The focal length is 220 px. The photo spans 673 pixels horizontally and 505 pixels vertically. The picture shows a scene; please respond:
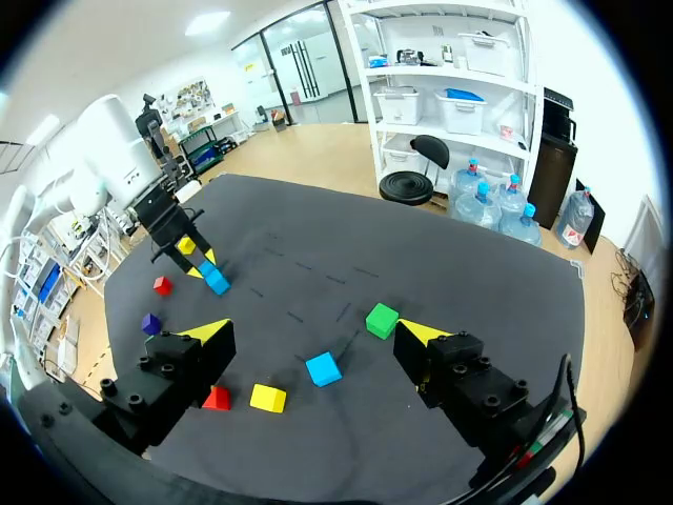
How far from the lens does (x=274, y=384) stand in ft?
0.796

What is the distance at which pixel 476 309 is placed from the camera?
0.793 ft

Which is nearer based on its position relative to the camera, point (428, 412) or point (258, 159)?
point (428, 412)

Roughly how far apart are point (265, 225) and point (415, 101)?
49.49 inches

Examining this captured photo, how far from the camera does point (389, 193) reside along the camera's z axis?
1.124 meters

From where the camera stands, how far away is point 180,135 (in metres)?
3.500

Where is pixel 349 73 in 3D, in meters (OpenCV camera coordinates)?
(0.442, -2.780, 2.780)

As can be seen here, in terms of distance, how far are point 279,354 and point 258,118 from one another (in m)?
5.548

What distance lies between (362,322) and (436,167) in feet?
4.740

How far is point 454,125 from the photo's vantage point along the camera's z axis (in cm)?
101.3

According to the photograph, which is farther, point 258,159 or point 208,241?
point 258,159

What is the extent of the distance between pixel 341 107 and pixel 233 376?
13.535ft

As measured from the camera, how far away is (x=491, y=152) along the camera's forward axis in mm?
1208

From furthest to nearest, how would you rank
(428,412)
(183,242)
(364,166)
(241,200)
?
(364,166), (241,200), (183,242), (428,412)

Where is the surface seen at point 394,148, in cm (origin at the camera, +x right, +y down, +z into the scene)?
(53.8, -71.4, 147.8)

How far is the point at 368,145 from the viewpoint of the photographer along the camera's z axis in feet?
8.351

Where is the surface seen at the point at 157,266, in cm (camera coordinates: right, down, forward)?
(-46.1, 6.0, 49.5)

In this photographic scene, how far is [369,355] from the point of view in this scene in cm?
24.7

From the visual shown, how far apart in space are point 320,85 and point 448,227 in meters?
4.067

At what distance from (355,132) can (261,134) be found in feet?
8.014

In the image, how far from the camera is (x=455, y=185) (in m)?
1.051

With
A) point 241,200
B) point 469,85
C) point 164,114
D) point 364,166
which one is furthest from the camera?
point 164,114
